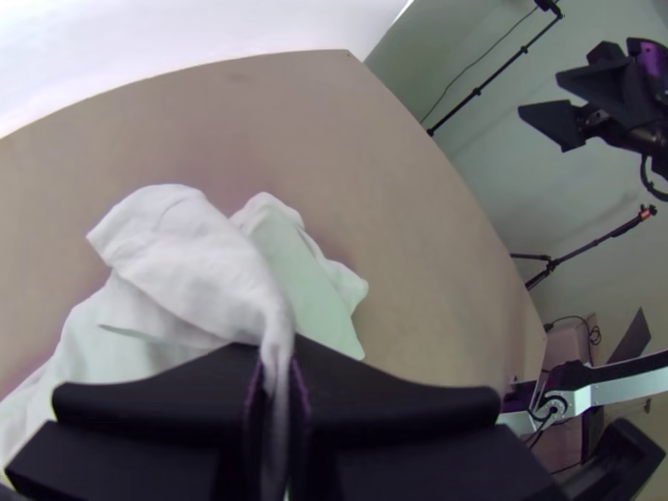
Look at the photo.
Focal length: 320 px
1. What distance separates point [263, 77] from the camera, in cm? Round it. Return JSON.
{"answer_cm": 39}
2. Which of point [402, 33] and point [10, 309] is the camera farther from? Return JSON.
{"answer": "point [402, 33]"}
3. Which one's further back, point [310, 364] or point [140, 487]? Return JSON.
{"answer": "point [310, 364]"}
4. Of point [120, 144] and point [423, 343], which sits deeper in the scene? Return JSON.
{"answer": "point [423, 343]"}
